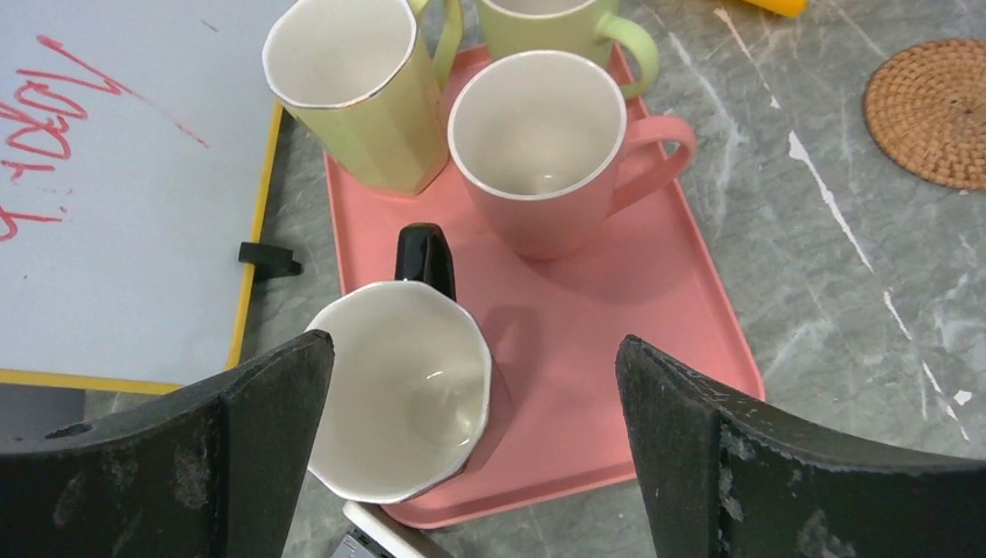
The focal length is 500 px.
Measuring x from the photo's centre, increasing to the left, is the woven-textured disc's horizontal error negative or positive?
negative
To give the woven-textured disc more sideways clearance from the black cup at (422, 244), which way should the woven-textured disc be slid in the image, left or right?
right
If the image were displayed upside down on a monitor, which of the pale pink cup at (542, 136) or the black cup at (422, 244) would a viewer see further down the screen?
the pale pink cup
